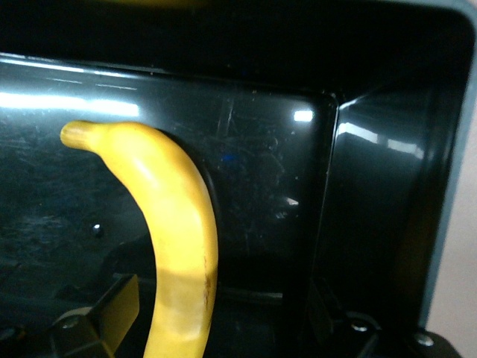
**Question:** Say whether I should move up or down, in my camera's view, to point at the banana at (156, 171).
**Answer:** Up, in the camera frame.

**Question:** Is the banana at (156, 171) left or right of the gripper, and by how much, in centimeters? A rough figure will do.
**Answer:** Maybe 3 centimeters left.

